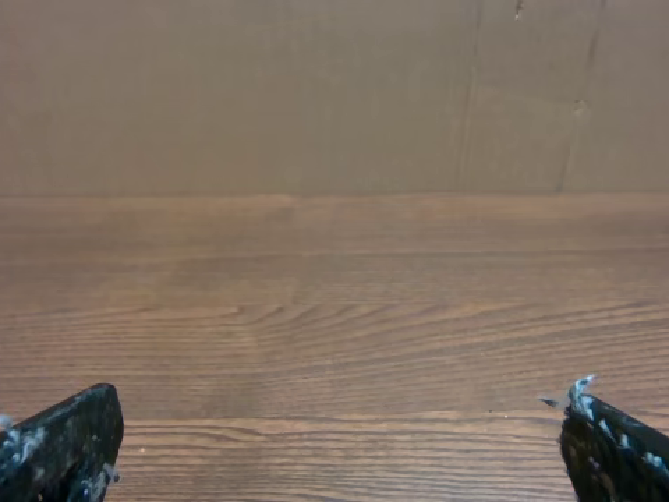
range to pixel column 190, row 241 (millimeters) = 512
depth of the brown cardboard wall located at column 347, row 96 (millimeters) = 562
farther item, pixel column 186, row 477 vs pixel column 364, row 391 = pixel column 364, row 391
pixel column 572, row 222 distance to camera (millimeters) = 536
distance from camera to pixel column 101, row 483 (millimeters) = 89
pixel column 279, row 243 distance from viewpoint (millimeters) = 505
